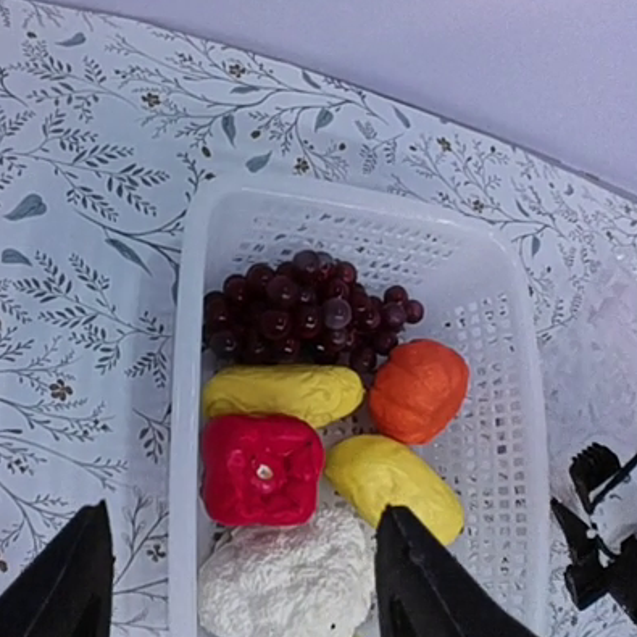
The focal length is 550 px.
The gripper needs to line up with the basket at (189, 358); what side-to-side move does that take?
It comes to 0.029 m left.
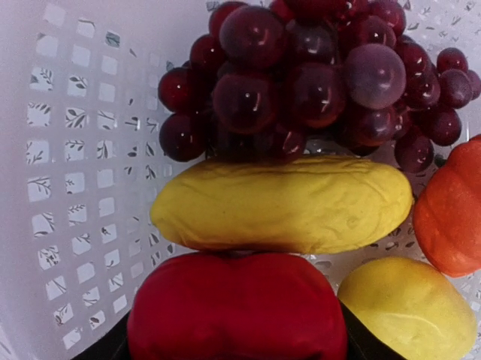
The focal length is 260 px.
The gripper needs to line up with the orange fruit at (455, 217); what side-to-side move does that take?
It comes to 0.092 m right.
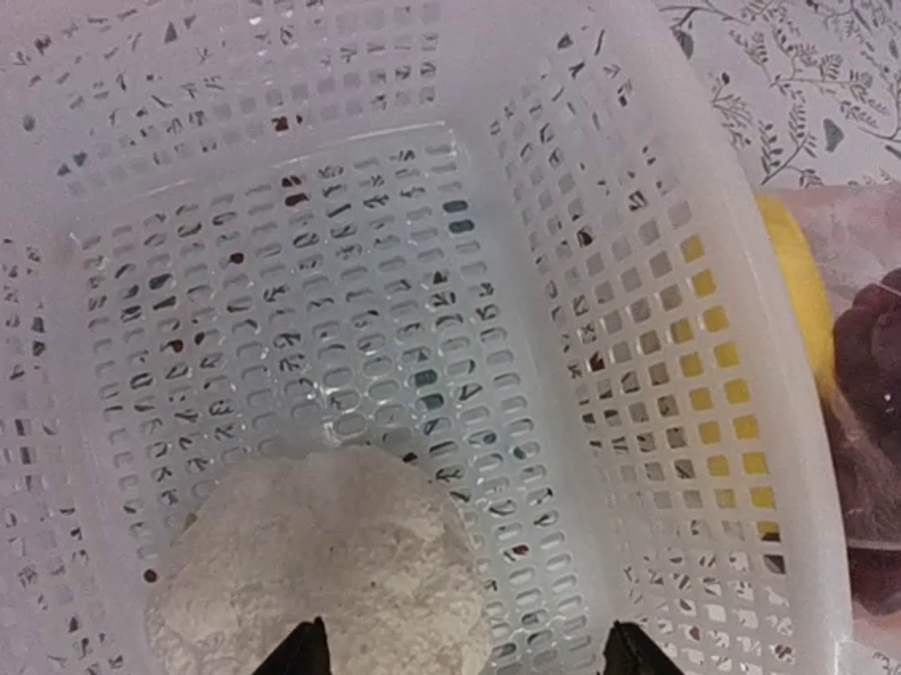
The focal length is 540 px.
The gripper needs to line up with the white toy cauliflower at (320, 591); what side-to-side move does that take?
It comes to 0.038 m left.
